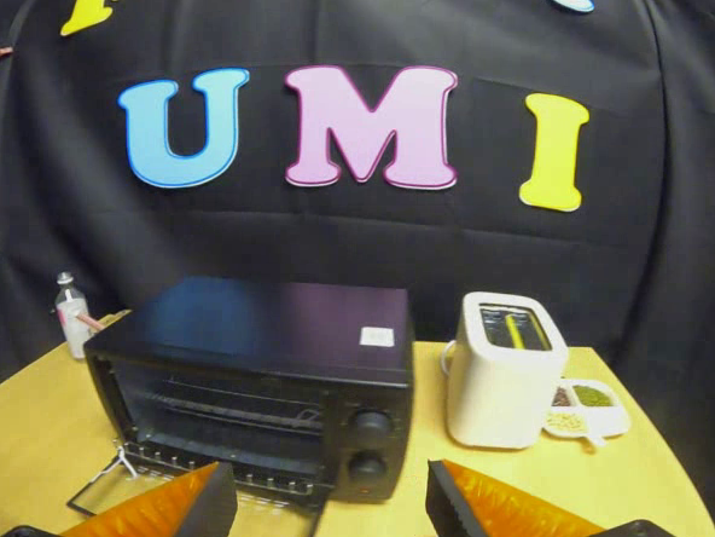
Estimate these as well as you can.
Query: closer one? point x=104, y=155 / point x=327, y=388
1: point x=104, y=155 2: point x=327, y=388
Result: 2
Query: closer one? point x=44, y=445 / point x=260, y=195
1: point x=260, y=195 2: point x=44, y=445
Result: 2
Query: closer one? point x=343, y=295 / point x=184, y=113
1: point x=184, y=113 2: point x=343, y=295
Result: 2
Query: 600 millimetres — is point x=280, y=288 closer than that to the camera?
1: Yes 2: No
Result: 1
